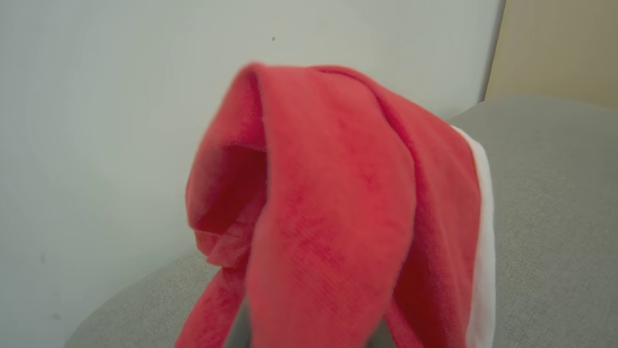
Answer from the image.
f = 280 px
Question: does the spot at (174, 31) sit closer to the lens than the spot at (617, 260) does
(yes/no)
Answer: no

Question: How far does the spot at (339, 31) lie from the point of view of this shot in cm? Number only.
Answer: 50.8

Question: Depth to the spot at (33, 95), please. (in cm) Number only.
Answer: 31.3

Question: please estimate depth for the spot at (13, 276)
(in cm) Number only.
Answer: 35.2

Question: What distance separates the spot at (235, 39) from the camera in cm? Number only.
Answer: 41.8

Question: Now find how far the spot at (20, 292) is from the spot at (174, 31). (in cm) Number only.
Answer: 39.8

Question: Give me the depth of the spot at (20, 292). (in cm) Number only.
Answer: 36.2

